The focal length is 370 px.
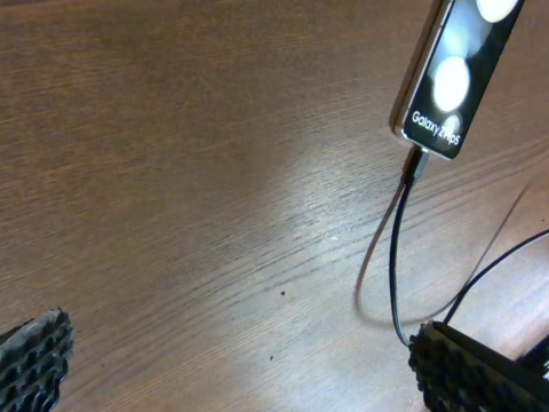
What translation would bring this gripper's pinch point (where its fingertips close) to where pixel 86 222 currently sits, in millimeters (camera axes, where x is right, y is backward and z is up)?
(-75, -61, 27)

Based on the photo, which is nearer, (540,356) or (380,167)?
(380,167)

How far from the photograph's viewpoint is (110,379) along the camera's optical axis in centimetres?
18.6

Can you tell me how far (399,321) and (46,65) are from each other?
1.014ft

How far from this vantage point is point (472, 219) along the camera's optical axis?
338 mm

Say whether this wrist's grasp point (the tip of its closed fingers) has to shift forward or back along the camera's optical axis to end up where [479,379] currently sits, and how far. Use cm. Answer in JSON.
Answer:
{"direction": "back", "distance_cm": 1.8}

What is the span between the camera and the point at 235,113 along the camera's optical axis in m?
0.180

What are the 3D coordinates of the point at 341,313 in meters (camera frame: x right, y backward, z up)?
(0.049, -0.276, -0.078)

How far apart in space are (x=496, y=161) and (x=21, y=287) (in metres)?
0.356

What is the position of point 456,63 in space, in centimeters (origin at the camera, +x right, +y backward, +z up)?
(11.8, -24.8, 9.3)

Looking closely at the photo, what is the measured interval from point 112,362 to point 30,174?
0.103 meters

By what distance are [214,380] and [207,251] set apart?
9.0cm

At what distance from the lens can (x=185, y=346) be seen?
8.11 inches

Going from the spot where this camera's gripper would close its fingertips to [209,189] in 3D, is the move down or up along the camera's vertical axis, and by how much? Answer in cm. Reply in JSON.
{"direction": "up", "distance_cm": 4.2}

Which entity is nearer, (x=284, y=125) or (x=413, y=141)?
(x=284, y=125)

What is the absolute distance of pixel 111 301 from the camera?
0.173 m

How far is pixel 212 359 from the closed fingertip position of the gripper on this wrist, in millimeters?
141

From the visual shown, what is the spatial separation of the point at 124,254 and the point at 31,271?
0.038 meters

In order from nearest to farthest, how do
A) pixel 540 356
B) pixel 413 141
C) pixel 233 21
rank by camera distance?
pixel 233 21
pixel 413 141
pixel 540 356

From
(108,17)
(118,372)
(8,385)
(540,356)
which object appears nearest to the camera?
(8,385)

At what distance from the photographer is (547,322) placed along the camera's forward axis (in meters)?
0.545

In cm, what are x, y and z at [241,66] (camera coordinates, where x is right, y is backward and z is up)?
(-1.6, -17.4, 6.5)

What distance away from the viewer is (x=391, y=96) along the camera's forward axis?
235mm

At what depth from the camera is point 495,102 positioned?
30.1 cm

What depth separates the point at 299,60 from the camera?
0.191 meters

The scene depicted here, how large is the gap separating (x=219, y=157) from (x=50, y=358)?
119 millimetres

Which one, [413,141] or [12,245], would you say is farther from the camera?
[413,141]
